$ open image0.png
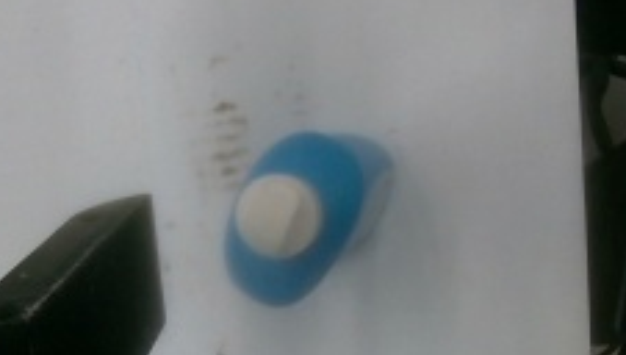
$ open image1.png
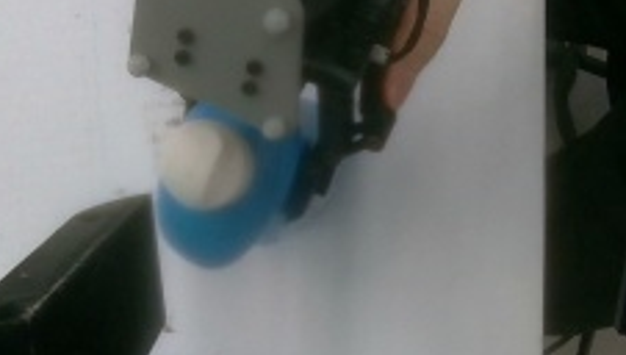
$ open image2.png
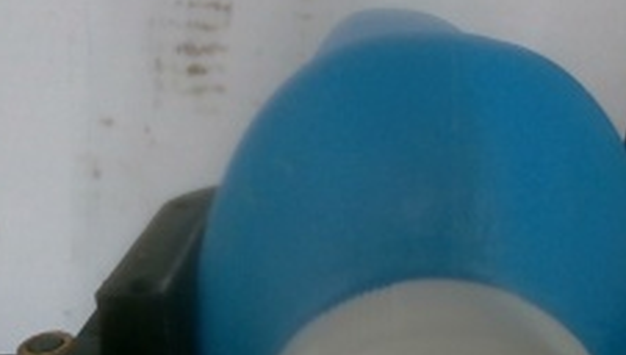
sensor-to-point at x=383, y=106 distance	3 in.
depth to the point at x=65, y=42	13 in.
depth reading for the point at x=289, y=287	3 in.
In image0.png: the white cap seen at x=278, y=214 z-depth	9 in.
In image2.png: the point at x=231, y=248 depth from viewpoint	3 in.
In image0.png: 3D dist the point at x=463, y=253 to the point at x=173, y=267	8 in.
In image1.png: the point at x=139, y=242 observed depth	4 in.
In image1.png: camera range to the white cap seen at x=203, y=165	9 in.
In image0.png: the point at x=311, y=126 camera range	17 in.
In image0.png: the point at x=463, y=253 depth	16 in.
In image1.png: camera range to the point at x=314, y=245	16 in.
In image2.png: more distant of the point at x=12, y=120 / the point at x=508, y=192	The point at x=12, y=120.
